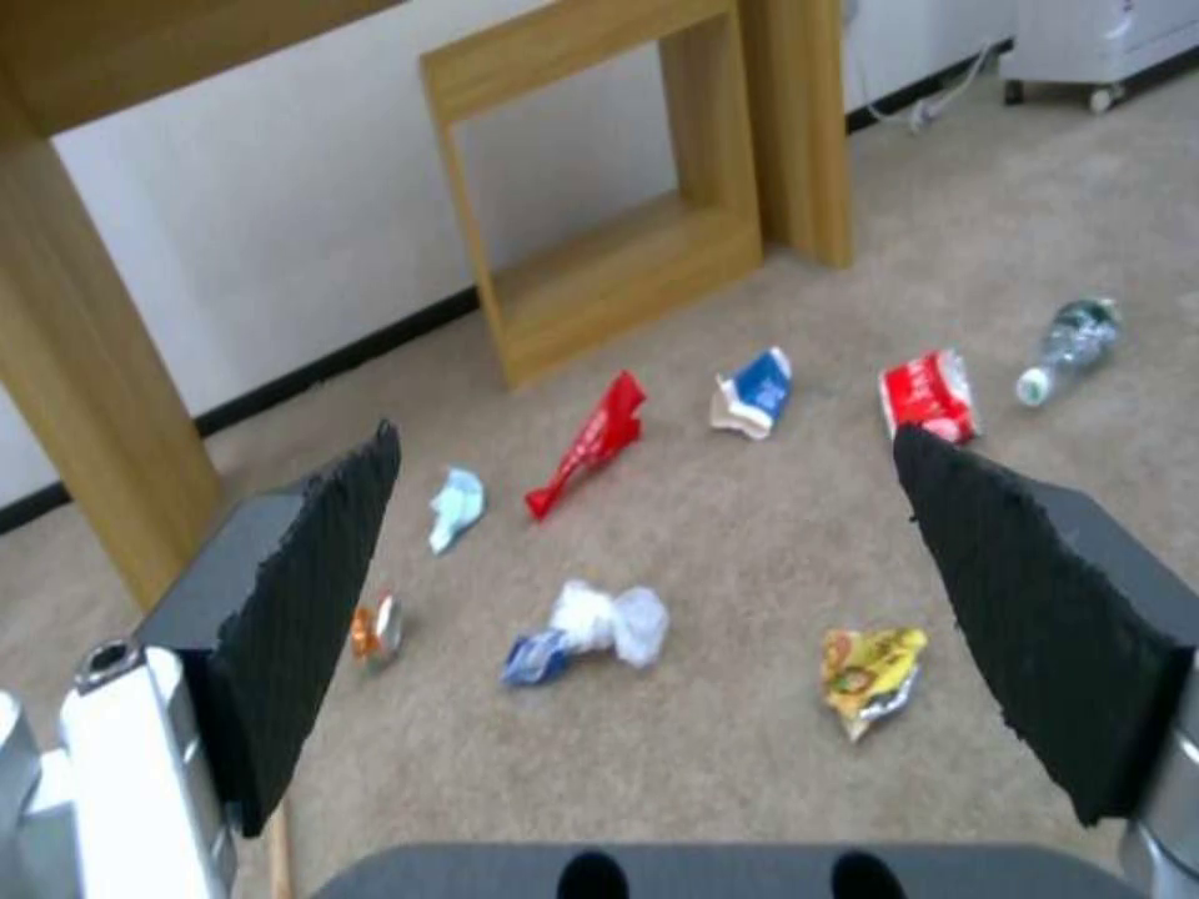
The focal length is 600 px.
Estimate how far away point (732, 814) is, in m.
0.50
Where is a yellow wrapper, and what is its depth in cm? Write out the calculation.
Location: (874, 672)
Opposite edges: (822, 685), (913, 685)
Size in the image = 913 - 822 = 91 px
Actual size ~ 7.7 cm
Distance from the camera = focal length * actual size / size in the image = 600 * 7.7 / 91 = 50.8 cm
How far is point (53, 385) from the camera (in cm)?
87.5
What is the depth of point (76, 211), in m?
1.06
